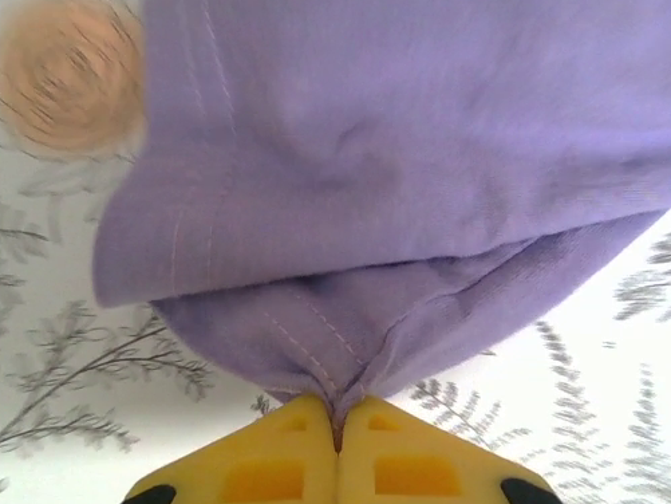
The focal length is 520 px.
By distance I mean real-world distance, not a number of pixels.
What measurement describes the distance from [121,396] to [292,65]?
9.0cm

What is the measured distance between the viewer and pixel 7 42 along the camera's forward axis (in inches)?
4.81

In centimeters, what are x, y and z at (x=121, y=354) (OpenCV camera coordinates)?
(-5.2, 2.5, 12.7)

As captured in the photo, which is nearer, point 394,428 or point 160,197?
point 394,428

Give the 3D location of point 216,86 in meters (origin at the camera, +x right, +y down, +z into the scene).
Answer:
(-0.028, -0.039, 0.121)

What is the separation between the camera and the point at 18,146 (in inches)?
4.87

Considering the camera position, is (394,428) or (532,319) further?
(532,319)

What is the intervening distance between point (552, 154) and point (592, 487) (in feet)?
0.271

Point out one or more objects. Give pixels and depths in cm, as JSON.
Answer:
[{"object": "purple t-shirt", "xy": [430, 152], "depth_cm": 12.1}]

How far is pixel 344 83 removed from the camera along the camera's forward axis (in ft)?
0.388

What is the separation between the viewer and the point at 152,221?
0.395 feet

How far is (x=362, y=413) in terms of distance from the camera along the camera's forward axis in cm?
8.5

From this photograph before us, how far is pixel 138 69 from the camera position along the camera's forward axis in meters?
0.123

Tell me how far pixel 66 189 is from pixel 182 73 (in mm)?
40

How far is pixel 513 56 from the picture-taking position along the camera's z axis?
119 millimetres

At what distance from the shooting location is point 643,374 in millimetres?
130

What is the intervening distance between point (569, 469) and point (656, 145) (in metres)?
0.081
